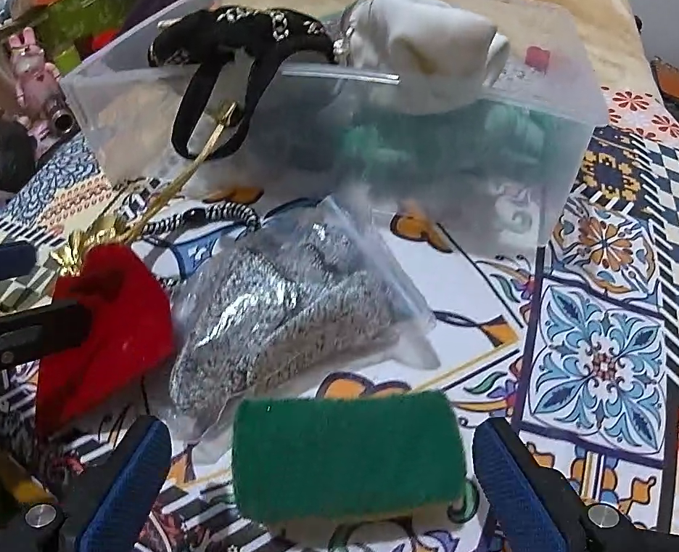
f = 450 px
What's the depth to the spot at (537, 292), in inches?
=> 6.8 in
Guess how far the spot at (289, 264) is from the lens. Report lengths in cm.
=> 15.4 cm
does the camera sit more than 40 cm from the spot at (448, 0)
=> no
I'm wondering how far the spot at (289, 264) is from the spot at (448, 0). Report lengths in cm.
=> 21.4 cm
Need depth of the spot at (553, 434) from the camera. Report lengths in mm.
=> 136 mm
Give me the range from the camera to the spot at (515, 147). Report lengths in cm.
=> 15.5 cm
